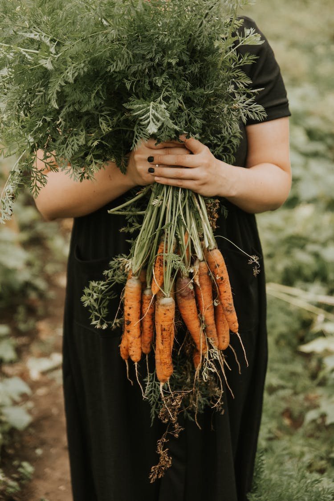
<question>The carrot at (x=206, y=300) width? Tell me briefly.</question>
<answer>Roughly 0.03 m.</answer>
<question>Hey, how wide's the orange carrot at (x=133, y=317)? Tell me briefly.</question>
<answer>Probably around 0.03 m.</answer>
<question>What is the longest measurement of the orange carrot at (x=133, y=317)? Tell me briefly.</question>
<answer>close to 0.16 m</answer>
